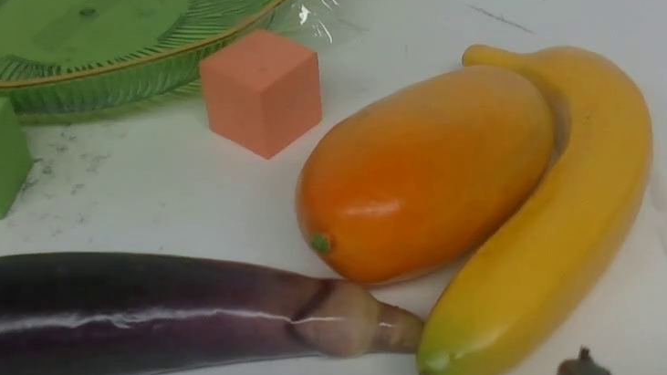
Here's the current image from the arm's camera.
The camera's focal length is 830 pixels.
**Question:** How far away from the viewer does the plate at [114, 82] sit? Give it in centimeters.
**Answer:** ~34.5 cm

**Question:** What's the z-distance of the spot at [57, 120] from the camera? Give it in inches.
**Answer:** ~14.8 in

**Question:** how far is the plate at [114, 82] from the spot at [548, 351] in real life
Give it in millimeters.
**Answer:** ~202 mm

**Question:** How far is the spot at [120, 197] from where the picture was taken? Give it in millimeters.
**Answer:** ~335 mm

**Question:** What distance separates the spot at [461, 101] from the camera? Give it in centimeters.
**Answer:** ~29.3 cm

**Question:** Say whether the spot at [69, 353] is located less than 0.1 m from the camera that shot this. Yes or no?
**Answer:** No

